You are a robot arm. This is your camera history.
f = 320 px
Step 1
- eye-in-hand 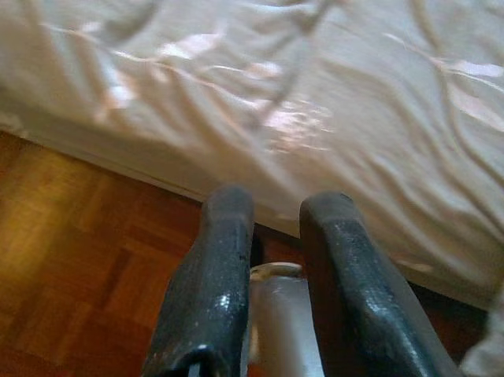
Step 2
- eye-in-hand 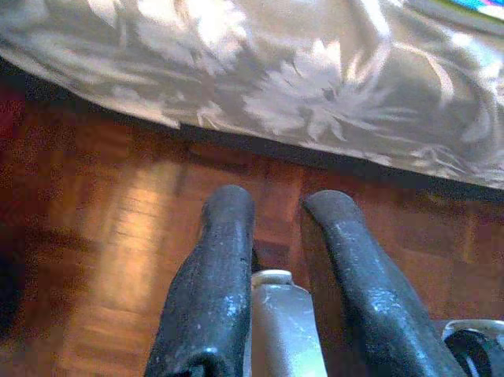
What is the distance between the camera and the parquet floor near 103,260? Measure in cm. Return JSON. {"estimate_cm": 63.9}
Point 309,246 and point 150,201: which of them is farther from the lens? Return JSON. {"estimate": "point 150,201"}
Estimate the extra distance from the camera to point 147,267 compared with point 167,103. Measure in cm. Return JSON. {"estimate_cm": 17.0}
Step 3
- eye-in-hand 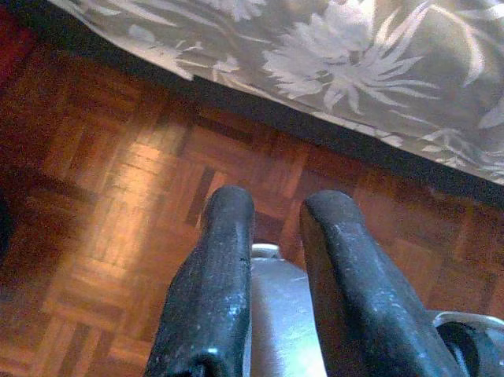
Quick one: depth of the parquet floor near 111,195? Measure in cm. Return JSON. {"estimate_cm": 64.8}
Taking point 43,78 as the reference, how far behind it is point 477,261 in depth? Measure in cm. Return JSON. {"estimate_cm": 10.5}
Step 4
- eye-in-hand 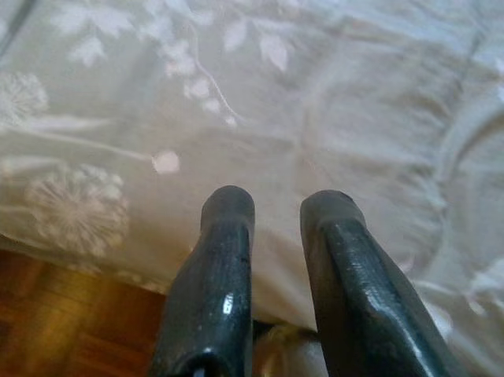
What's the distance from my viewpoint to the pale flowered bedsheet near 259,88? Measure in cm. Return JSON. {"estimate_cm": 29.4}
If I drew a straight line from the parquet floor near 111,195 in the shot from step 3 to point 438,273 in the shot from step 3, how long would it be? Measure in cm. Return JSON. {"estimate_cm": 74.8}
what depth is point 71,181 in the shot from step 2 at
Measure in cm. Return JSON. {"estimate_cm": 64.5}
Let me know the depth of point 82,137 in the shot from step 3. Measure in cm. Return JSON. {"estimate_cm": 64.6}
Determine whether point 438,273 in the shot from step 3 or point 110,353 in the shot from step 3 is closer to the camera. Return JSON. {"estimate": "point 110,353 in the shot from step 3"}
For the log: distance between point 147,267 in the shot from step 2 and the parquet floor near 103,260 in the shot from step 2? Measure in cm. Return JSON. {"estimate_cm": 8.7}
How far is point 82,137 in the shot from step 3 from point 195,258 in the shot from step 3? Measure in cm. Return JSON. {"estimate_cm": 67.9}
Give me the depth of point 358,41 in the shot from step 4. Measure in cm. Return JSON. {"estimate_cm": 31.7}
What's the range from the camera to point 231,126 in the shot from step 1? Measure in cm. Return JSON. {"estimate_cm": 28.4}
